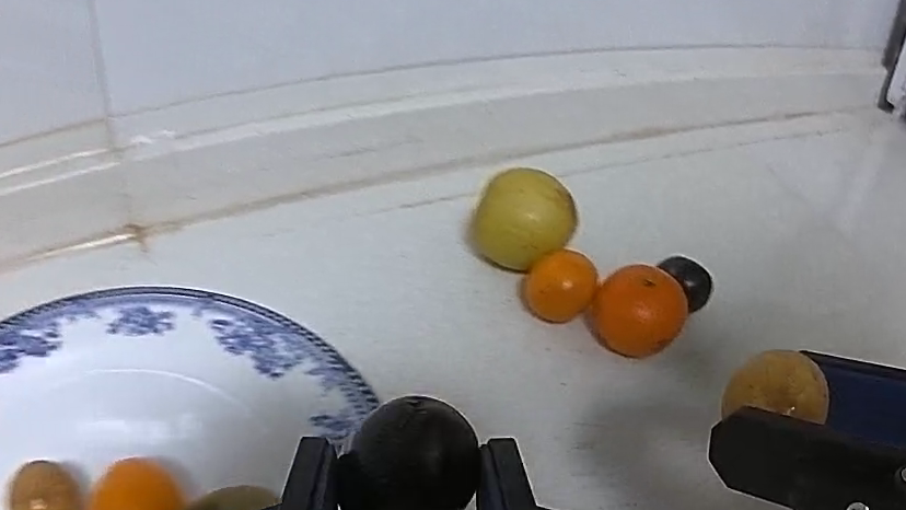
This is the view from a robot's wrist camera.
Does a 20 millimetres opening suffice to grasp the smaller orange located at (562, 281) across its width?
no
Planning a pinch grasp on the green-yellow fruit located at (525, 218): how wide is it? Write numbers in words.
forty-five millimetres
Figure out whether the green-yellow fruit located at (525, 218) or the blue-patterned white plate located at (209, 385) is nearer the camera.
the blue-patterned white plate
